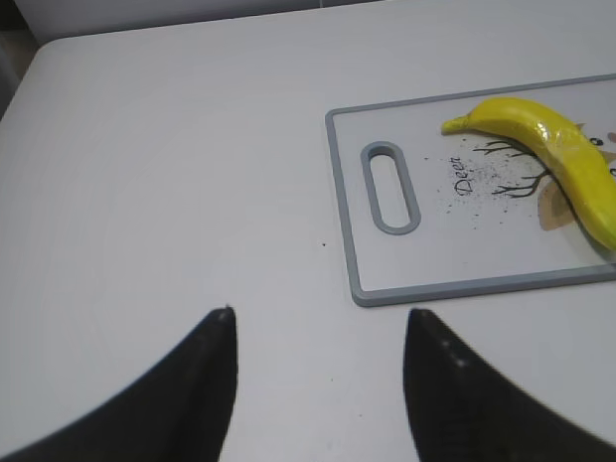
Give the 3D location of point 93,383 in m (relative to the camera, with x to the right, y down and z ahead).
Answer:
(-0.153, 0.109, 0.357)

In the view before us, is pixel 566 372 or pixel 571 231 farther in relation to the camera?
pixel 571 231

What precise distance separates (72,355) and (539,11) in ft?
2.02

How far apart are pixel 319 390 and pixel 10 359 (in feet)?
0.77

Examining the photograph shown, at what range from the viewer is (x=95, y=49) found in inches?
24.63

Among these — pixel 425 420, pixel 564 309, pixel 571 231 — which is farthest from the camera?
pixel 571 231

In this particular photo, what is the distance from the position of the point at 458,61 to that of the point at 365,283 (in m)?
0.31

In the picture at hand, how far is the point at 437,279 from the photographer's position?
0.38 m

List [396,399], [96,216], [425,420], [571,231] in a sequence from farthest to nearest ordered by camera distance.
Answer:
[96,216]
[571,231]
[396,399]
[425,420]

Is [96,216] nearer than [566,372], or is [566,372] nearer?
[566,372]

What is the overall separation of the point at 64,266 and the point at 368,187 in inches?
10.70

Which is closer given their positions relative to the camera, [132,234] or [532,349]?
[532,349]

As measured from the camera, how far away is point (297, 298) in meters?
0.38

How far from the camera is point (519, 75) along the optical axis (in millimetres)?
516

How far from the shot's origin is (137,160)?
0.49m

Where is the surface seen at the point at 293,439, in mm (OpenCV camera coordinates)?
(-9, 135, 322)

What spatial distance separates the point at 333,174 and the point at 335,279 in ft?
0.37

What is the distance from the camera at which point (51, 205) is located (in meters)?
0.47

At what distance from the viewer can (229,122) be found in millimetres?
516

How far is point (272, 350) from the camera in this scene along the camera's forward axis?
0.36 meters

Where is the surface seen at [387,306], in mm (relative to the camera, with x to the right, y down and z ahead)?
(61, 57, 372)

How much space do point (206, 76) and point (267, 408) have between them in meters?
0.39

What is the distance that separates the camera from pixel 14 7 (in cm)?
65.1
